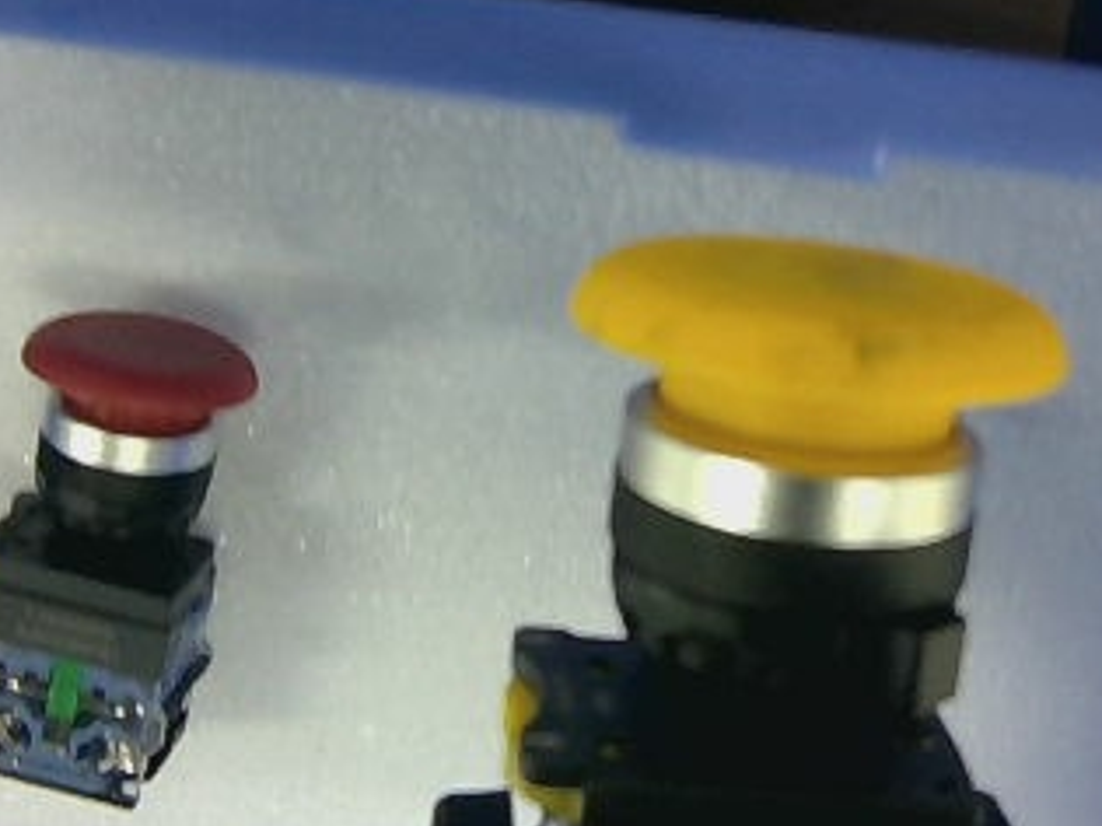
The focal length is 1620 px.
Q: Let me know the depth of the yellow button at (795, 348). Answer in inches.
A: approximately 4.9 in
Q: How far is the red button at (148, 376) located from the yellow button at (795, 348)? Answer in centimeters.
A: approximately 16.9 cm
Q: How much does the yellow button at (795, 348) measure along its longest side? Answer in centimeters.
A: approximately 3.9 cm
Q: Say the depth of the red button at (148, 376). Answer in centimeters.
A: approximately 26.8 cm
